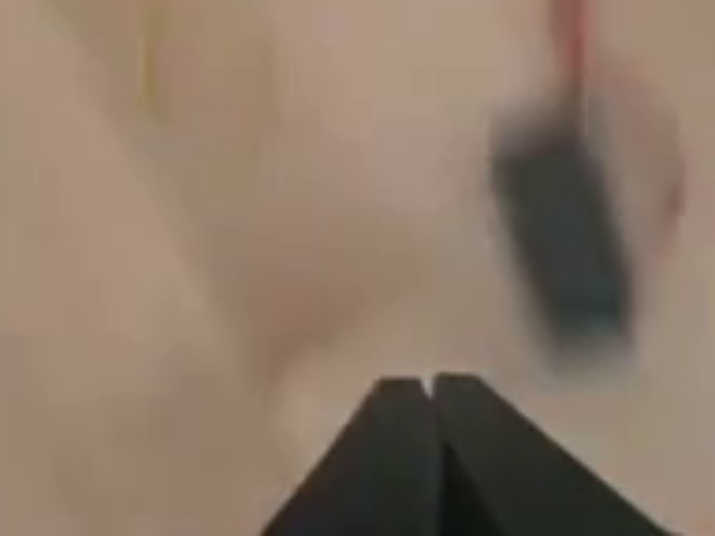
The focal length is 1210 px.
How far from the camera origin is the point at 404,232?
0.271 metres

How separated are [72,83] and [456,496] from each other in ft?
0.686

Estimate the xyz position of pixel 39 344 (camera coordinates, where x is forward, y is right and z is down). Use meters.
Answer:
(0.275, -0.073, 0.017)

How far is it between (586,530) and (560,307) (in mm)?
197

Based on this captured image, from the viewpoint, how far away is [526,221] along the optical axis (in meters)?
0.270

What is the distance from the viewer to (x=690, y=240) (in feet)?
0.882

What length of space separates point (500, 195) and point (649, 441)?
2.48 inches

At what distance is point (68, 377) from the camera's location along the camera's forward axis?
0.275 metres

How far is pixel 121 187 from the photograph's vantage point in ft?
0.898

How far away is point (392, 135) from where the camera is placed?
27.1cm

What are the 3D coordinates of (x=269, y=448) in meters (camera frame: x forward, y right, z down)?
(0.273, -0.020, 0.040)

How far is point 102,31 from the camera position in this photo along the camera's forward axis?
0.896ft

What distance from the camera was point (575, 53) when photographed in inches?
10.59

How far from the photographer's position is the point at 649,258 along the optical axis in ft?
0.883

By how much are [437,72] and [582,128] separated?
34 millimetres

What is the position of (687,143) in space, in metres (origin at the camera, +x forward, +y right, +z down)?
(0.268, 0.072, -0.028)

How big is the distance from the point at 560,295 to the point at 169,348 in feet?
0.289
